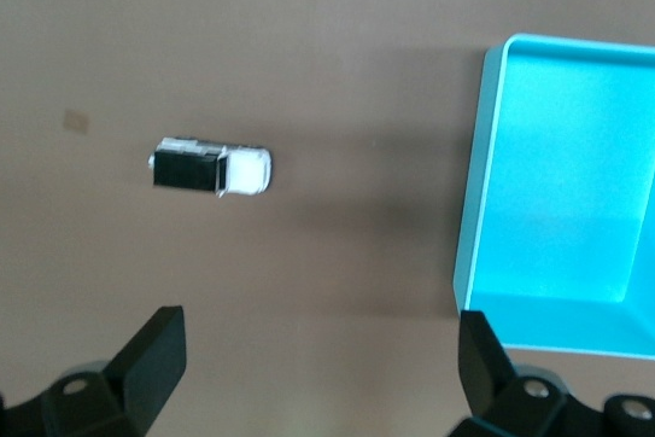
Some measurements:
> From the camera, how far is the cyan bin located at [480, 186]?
around 47 centimetres
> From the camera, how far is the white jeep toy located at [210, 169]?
around 47 centimetres
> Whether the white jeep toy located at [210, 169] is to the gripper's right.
no
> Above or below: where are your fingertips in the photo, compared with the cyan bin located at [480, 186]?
below
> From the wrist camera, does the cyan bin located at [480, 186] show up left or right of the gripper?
right
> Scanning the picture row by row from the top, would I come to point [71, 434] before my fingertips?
no
